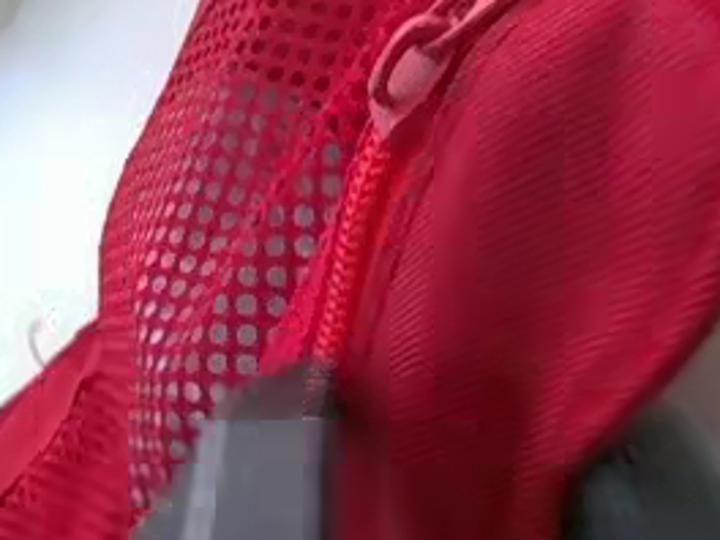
### Is it the case that the spot at (x=325, y=105) is closer to the camera than the spot at (x=301, y=514)?
no

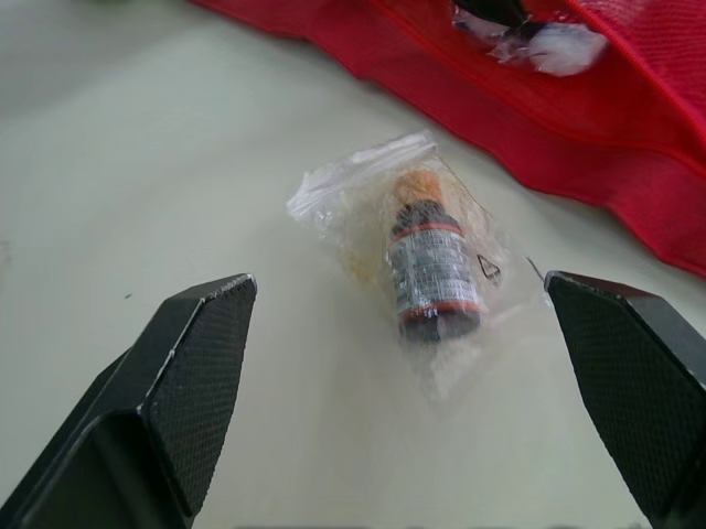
### Is it the case that the bottle at (x=425, y=266) is closer to the camera than the spot at (x=309, y=64)?
yes

